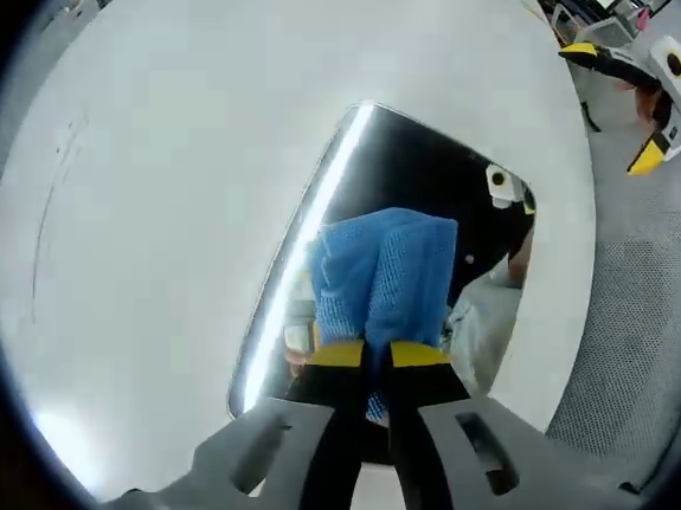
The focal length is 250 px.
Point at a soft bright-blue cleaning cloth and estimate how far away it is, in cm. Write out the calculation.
Pixel: (380, 268)
Edges: (369, 347), (389, 209)
Size in the image = √((389 - 369)² + (347 - 209)²) = 139 px
Actual size ≈ 6.8 cm
Depth = focal length × actual size / size in the image = 250 × 6.8 / 139 = 12.2 cm
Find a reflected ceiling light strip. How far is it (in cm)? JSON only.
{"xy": [294, 265], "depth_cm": 13.5}
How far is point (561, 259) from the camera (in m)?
0.18
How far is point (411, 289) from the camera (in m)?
0.11
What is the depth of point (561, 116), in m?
0.22
